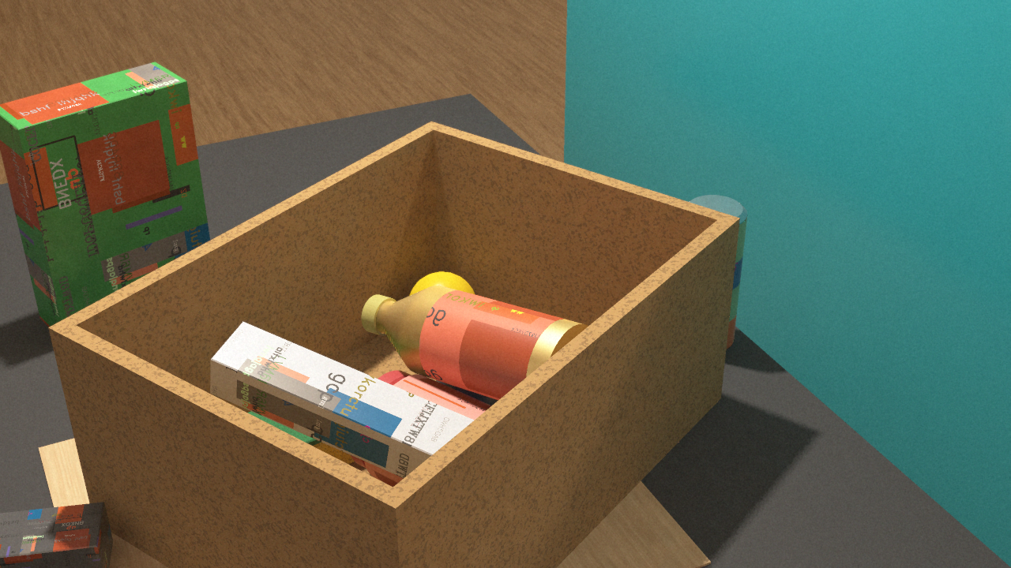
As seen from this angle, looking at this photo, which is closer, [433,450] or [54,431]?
[433,450]

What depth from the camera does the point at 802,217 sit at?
125.3 centimetres

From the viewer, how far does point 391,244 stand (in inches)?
43.24

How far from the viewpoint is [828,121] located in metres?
1.180

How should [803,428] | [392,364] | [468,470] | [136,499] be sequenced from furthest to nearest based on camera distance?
[392,364] → [803,428] → [136,499] → [468,470]

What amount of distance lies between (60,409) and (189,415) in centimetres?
31.9

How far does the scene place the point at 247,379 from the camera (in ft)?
2.782

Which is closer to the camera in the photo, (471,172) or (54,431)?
(54,431)

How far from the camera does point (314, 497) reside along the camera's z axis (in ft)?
2.397

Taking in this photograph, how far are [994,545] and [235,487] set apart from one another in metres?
0.685

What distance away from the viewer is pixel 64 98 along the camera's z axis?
1062 millimetres

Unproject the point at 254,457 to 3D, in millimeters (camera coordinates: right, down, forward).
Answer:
(-148, 103, 752)

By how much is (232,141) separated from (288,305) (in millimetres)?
520

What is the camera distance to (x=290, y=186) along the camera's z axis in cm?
137.9

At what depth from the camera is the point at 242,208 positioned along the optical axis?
1337mm

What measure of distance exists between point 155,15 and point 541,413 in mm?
3321

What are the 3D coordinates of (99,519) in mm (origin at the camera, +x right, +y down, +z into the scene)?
(-279, 162, 873)
